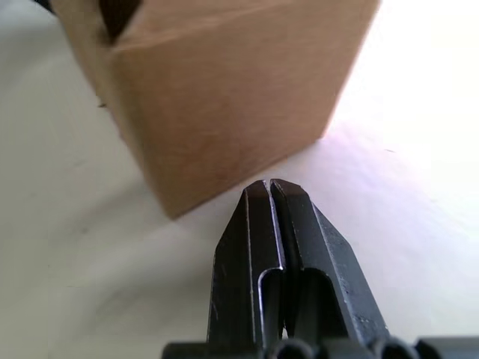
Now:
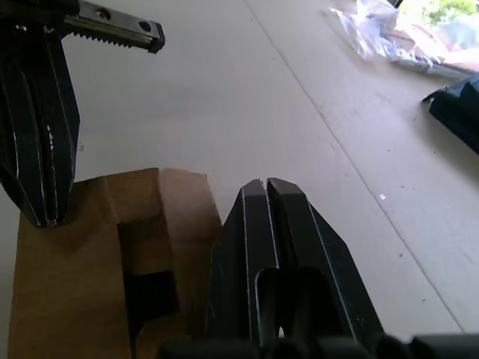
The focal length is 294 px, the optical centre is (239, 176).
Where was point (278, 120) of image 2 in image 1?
out of view
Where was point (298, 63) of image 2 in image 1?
out of view
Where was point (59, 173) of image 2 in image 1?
moved
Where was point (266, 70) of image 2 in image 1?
out of view
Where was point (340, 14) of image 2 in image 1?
out of view
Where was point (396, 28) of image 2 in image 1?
out of view
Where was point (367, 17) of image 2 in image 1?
out of view
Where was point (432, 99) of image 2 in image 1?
out of view
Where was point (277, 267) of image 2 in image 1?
on the gripper
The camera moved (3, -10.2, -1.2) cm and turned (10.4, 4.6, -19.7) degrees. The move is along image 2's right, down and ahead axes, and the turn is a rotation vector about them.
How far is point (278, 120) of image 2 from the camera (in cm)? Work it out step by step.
Same point in image 1: out of view, so can't triangulate
Depth ≈ 27.6 cm
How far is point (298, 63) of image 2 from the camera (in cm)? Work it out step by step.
Same point in image 1: out of view, so can't triangulate
Depth ≈ 35.0 cm
